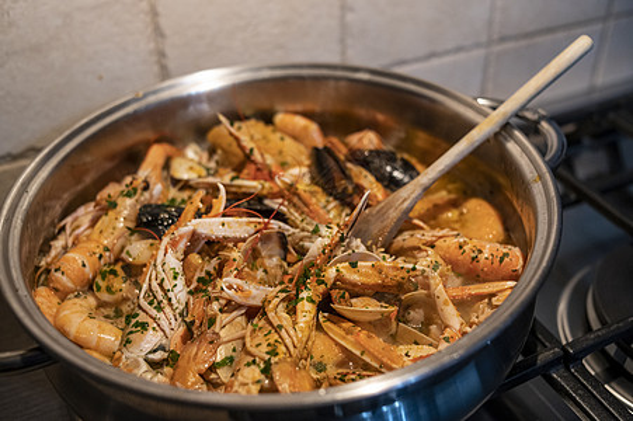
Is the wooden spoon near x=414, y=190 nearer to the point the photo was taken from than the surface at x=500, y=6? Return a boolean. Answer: true
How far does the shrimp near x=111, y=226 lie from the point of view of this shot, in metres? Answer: 0.513
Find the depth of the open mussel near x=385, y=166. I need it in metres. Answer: 0.546
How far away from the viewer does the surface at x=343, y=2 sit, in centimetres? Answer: 60.1
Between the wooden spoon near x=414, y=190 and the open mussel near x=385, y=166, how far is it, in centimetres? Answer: 5.7
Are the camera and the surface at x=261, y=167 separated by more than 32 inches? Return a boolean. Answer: false
